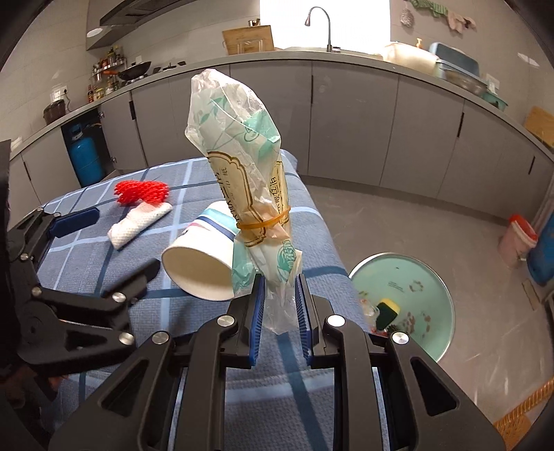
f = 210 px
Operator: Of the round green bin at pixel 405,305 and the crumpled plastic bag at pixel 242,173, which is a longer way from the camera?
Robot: round green bin
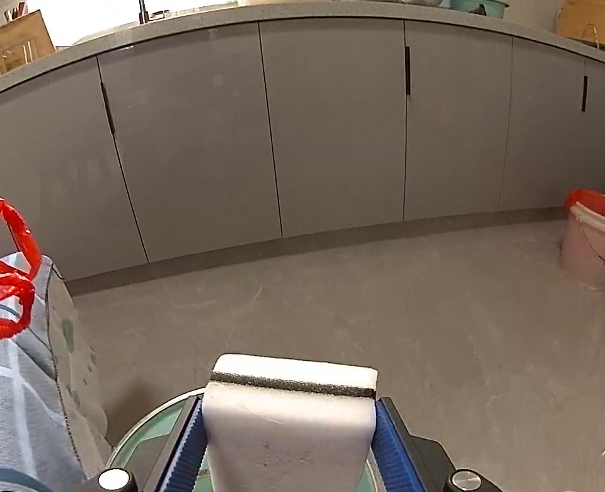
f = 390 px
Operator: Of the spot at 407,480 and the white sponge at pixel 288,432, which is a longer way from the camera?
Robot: white sponge at pixel 288,432
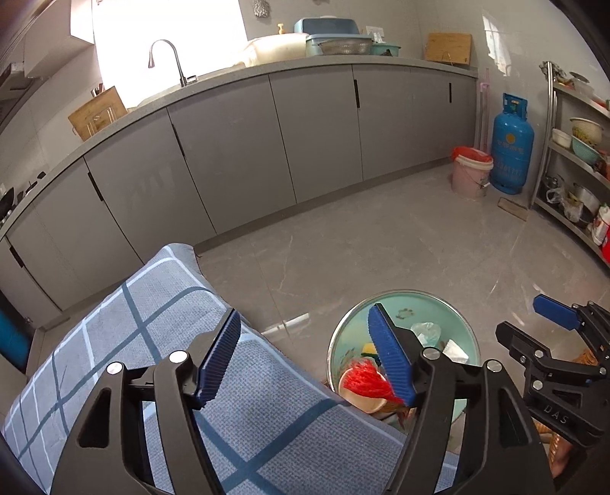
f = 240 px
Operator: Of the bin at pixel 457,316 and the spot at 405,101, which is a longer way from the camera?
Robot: spot at 405,101
